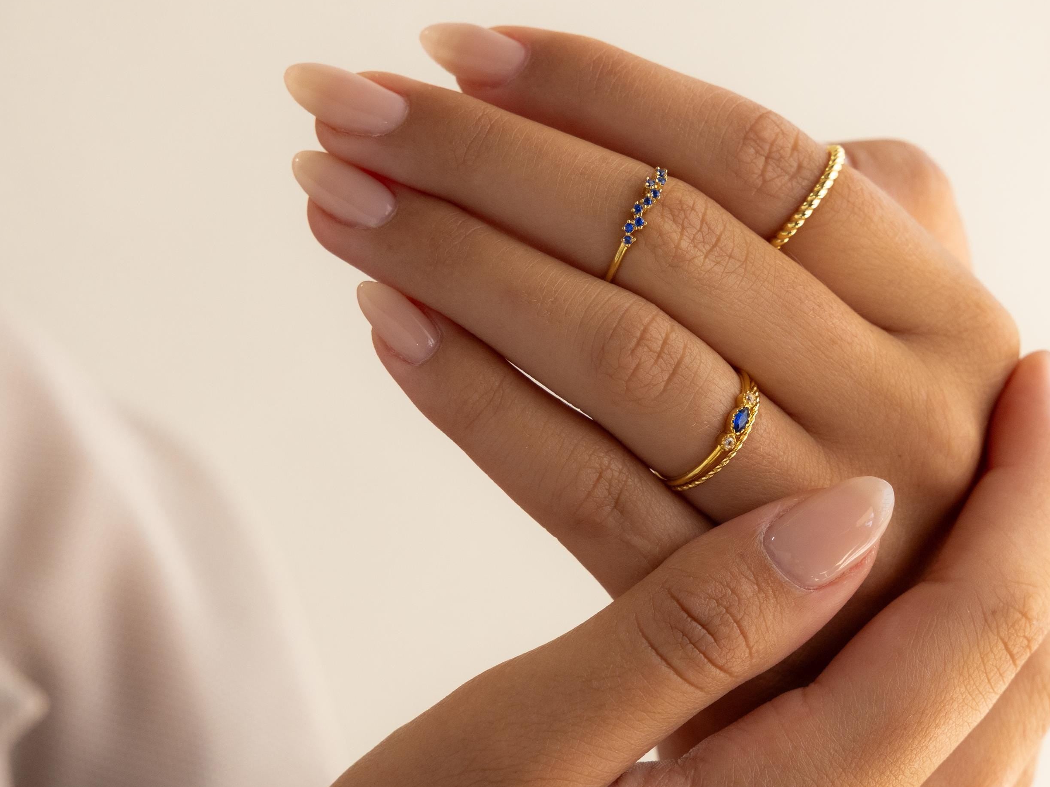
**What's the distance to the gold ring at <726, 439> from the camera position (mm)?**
243 millimetres

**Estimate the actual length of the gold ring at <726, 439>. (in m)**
0.018 metres

